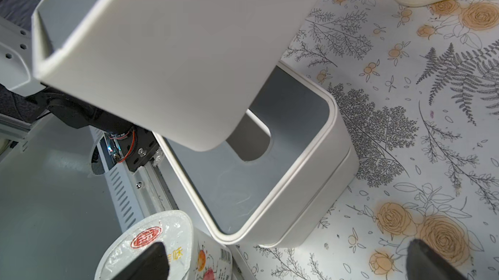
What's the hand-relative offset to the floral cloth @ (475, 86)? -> About 19.5cm right, 0.2cm up and 17.8cm forward.
